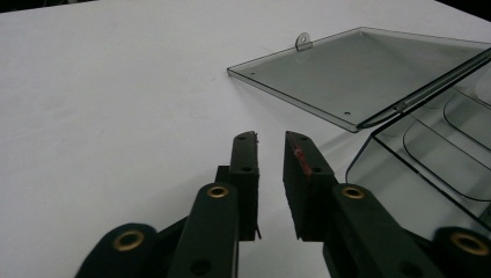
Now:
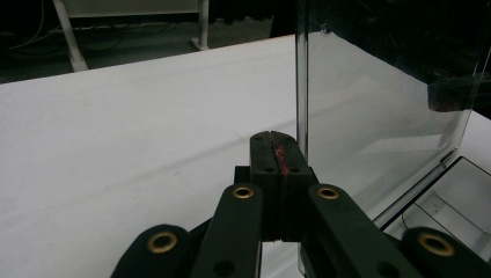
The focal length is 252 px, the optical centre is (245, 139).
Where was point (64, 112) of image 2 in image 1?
[95, 32]
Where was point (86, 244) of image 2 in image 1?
[136, 131]
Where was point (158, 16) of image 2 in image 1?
out of view
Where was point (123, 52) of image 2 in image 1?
hidden
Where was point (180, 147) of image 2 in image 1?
[212, 59]
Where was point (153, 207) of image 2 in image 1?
[195, 104]
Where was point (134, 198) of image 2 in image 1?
[176, 97]
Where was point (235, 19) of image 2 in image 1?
out of view
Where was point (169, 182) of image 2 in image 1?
[207, 85]
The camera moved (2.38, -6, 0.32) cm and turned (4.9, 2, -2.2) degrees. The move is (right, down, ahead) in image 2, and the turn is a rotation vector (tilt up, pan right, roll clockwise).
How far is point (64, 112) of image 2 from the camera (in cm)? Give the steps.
Match in image 1: (95, 32)
Lens distortion: small
Corrected for the turn = (95, 32) rotated by (-4.9, -2, 2.2) degrees = (92, 49)
Parallax in y = 49 - 112 = -63 px
Pixels from centre = 49 - 139 = -90 px
Depth = (focal length * move down - pixels from centre * move ahead) / parallax = (252 * (-6) - (-90) * 0.32) / (-63) = (-1512 - (-28.8)) / (-63) = -1483.2 / (-63) = 23.5 cm
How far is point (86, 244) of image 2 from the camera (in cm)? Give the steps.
Match in image 1: (136, 131)
Lens distortion: small
Corrected for the turn = (136, 131) rotated by (-4.9, -2, 2.2) degrees = (125, 148)
Parallax in y = 148 - 244 = -96 px
Pixels from centre = 148 - 139 = 9 px
Depth = (focal length * move down - pixels from centre * move ahead) / parallax = (252 * (-6) - 9 * 0.32) / (-96) = (-1512 - 2.88) / (-96) = -1514.88 / (-96) = 15.8 cm
